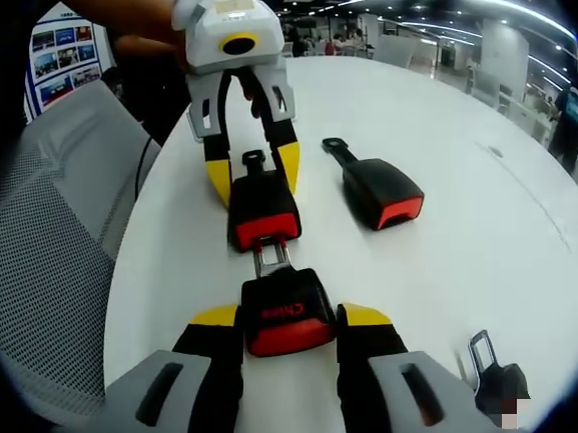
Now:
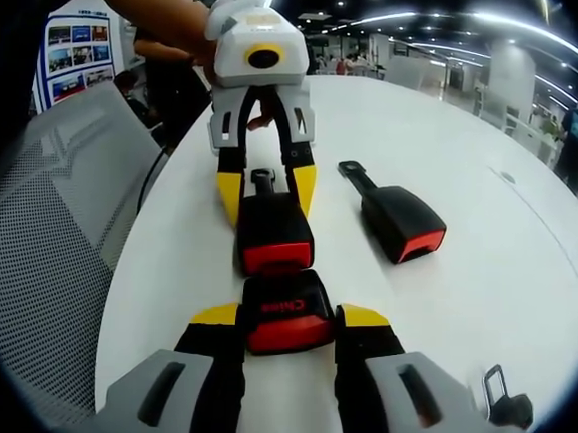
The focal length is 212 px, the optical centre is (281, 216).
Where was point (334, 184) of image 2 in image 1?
[318, 160]
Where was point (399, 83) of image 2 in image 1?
[388, 62]
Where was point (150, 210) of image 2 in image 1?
[146, 199]
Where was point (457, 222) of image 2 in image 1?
[439, 194]
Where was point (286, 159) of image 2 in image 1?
[270, 137]
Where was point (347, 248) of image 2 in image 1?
[329, 218]
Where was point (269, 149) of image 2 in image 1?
[256, 131]
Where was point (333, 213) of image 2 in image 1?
[316, 187]
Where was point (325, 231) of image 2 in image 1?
[310, 204]
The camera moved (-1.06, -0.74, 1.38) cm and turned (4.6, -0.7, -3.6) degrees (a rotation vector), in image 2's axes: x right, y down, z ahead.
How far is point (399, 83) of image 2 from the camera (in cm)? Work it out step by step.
Same point in image 1: (388, 62)
Lens distortion: too large to triangulate
Depth ≈ 121.0 cm
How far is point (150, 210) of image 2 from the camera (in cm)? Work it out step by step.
Same point in image 1: (146, 199)
Lens distortion: too large to triangulate
Depth ≈ 23.1 cm
